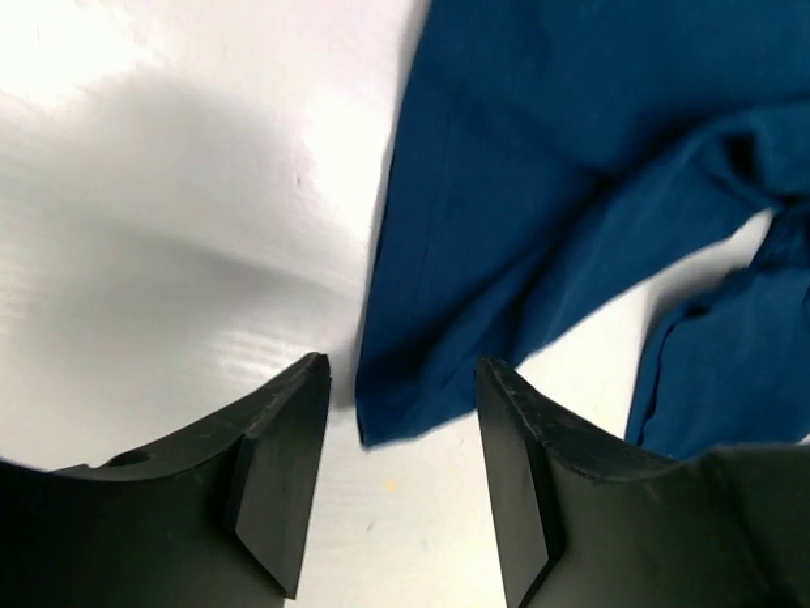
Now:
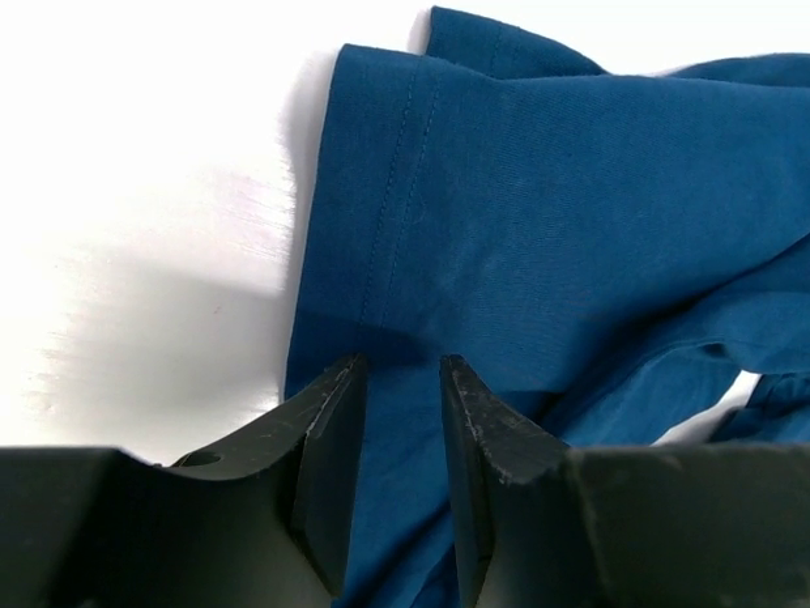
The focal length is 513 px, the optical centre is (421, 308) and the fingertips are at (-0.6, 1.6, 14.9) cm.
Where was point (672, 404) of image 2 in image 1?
[697, 222]
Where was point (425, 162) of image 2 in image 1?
out of view
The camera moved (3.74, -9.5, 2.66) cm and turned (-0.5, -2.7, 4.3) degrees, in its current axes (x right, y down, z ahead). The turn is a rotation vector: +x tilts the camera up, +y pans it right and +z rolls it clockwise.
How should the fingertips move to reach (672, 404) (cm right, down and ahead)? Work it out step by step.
In image 1: (697, 222)
Lens distortion: small
Corrected for the turn = (697, 222) rotated by (0.5, 2.7, -4.3) degrees = (722, 193)
Shift in y = 193 - 404 = -211 px
Pixels from centre = 193 - 308 = -115 px
Depth = (focal length * move down - pixels from centre * move ahead) / shift = (513 * (-9.5) - (-115) * 2.66) / (-211) = (-4873.5 - (-305.9)) / (-211) = -4567.6 / (-211) = 21.6 cm
Right of the camera = (x - centre x) * depth / focal length = (672 - 421) * 21.6 / 513 = 10.6 cm
Down from the camera = (y - centre y) * depth / focal length = (404 - 308) * 21.6 / 513 = 4.0 cm
Offset = (right, down, depth) - fingertips = (10.6, 4.0, 21.6) - (-0.6, 1.6, 14.9) = (11.2, 2.4, 6.7) cm
Would closing now pinch that exact spot? no
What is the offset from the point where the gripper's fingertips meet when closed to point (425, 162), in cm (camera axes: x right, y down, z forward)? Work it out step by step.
In image 1: out of view, so can't triangulate
Estimated depth ≈ 13.4 cm
Right of the camera = (x - centre x) * depth / focal length = (425 - 421) * 13.4 / 513 = 0.1 cm
Down from the camera = (y - centre y) * depth / focal length = (162 - 308) * 13.4 / 513 = -3.8 cm
Offset = (right, down, depth) - fingertips = (0.1, -3.8, 13.4) - (-0.6, 1.6, 14.9) = (0.7, -5.4, -1.5) cm
Would closing now pinch that exact spot? no
